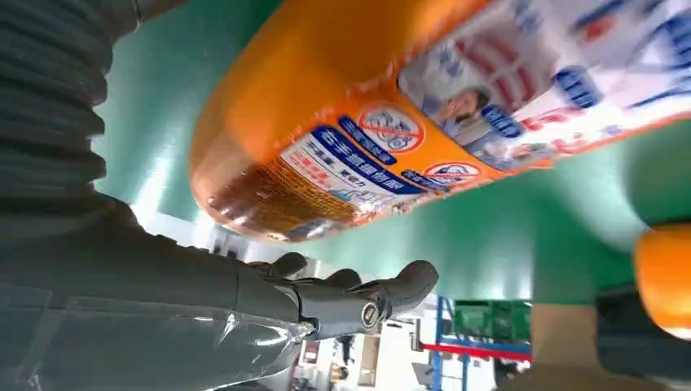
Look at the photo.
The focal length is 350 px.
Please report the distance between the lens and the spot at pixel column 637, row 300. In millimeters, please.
I'd estimate 415 millimeters.
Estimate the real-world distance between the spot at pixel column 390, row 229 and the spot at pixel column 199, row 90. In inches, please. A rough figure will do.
Close to 9 inches.
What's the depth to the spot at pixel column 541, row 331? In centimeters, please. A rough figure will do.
Close to 68 centimeters.
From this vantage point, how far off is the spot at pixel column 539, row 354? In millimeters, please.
I'd estimate 661 millimeters.
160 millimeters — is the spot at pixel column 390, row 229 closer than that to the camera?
No.
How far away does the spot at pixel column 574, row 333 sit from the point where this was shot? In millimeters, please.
Estimated at 622 millimeters.
